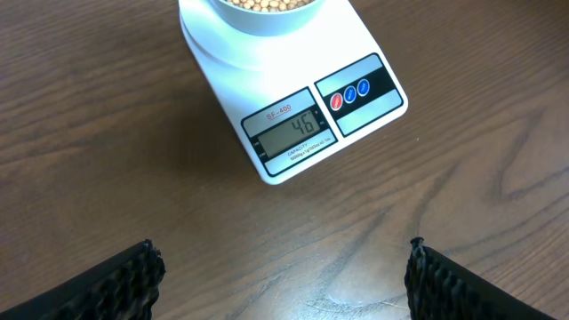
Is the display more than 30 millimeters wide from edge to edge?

no

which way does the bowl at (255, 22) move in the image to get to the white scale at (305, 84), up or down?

down

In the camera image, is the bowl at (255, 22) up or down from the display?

up

